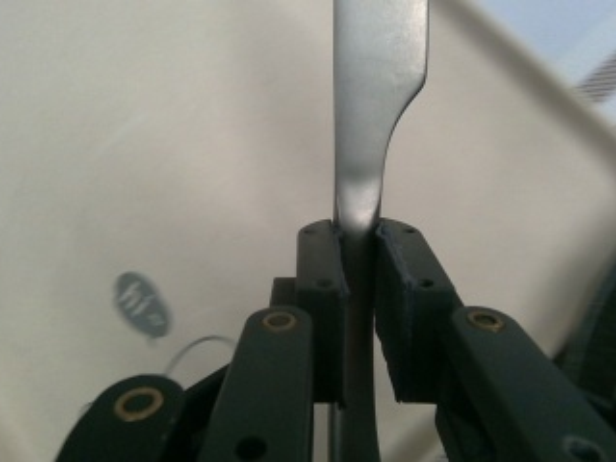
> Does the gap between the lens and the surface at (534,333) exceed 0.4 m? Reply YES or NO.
NO
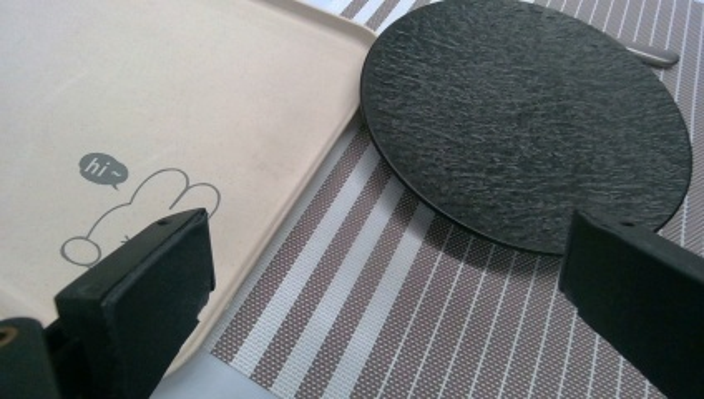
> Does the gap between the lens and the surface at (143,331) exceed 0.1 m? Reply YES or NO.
NO
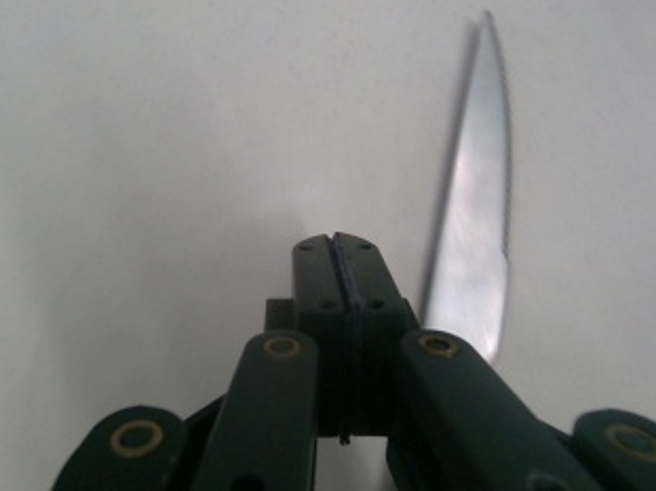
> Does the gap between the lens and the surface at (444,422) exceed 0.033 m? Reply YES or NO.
YES
